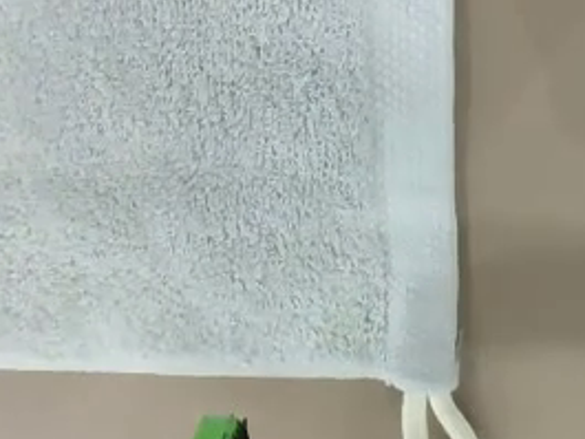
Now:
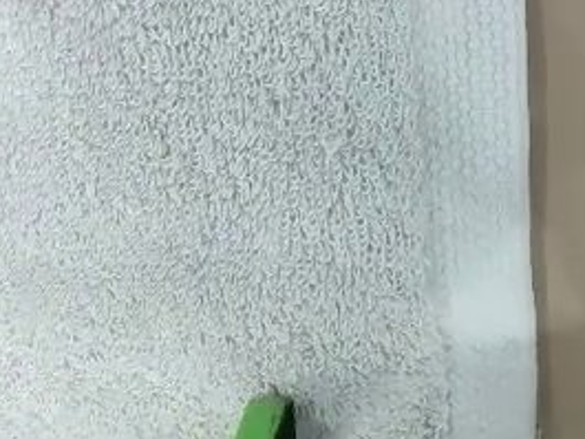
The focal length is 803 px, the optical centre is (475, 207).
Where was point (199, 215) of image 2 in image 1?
[192, 136]
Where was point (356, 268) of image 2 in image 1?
[314, 180]
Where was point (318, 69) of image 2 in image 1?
[292, 23]
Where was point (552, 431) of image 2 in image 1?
[470, 329]
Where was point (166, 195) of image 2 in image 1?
[167, 118]
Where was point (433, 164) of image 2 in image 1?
[378, 100]
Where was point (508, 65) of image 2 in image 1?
[439, 24]
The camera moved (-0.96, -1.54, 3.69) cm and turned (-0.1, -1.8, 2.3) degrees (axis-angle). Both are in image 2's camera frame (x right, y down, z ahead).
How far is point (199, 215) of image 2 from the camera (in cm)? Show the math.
Match in image 1: (192, 136)
Lens distortion: too large to triangulate
Estimated depth ≈ 13.9 cm
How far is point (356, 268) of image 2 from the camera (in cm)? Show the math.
Match in image 1: (314, 180)
Lens distortion: small
Without the rotation = (314, 180) rotated by (0.1, 1.8, -2.3) degrees = (339, 185)
Parallax in y = 185 - 268 = -83 px
Pixels from centre = 185 - 207 = -22 px
Depth = (focal length * move down - pixels from centre * move ahead) / parallax = (803 * (-1.54) - (-22) * 3.69) / (-83) = (-1236.62 - (-81.18)) / (-83) = -1155.44 / (-83) = 13.9 cm
